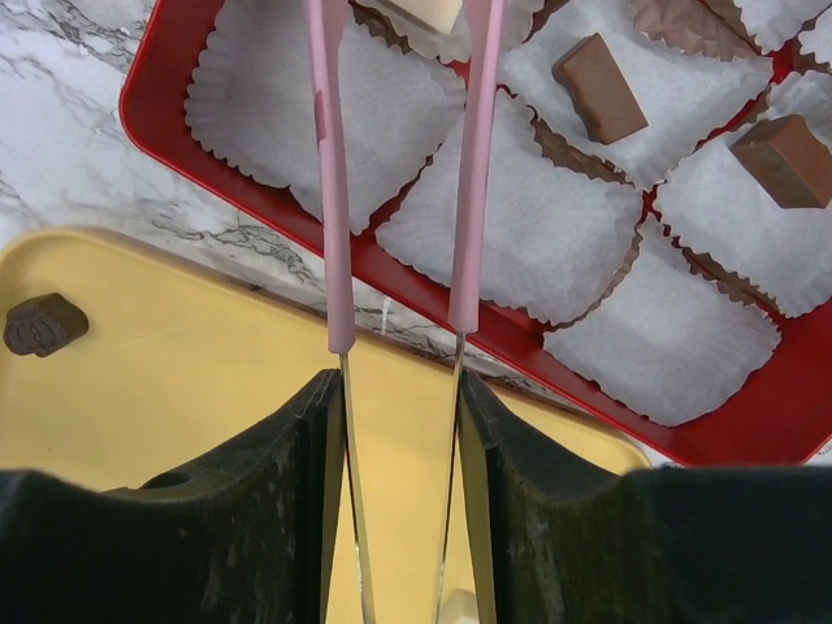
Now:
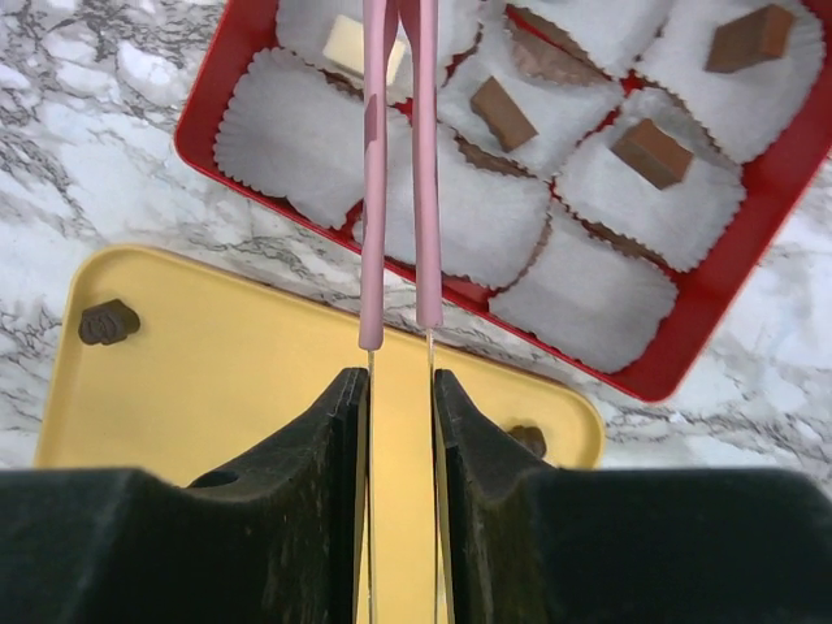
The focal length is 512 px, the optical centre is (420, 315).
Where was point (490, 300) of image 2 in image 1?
[546, 334]
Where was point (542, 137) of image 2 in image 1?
[650, 128]
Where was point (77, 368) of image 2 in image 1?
[7, 380]
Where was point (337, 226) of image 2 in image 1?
[357, 231]
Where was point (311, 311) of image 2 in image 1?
[313, 324]
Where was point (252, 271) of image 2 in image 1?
[237, 268]
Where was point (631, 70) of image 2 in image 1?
[789, 41]
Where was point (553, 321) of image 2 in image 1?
[616, 358]
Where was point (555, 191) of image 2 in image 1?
[653, 204]
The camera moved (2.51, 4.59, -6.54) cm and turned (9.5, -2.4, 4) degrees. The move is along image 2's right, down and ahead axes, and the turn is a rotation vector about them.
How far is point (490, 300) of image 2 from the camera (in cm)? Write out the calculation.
Match in image 1: (546, 334)
Lens distortion: small
With the camera's turn undone = (546, 334) rotated by (-9.5, 2.4, -4) degrees = (576, 411)
Disparity in y = 411 - 300 = 111 px
Pixels from centre = 411 - 315 = 96 px
Depth = (focal length * move down - pixels from centre * move ahead) / disparity = (512 * 4.59 - 96 * (-6.54)) / 111 = (2350.08 - (-627.84)) / 111 = 2977.92 / 111 = 26.8 cm
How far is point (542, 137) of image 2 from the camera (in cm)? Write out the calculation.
Match in image 1: (650, 128)
Lens distortion: small
With the camera's turn undone = (650, 128) rotated by (-9.5, 2.4, -4) degrees = (654, 201)
Disparity in x = 654 - 542 = 112 px
Pixels from centre = 654 - 420 = 234 px
Depth = (focal length * move right - pixels from centre * move ahead) / disparity = (512 * 2.51 - 234 * (-6.54)) / 112 = (1285.12 - (-1530.36)) / 112 = 2815.48 / 112 = 25.1 cm
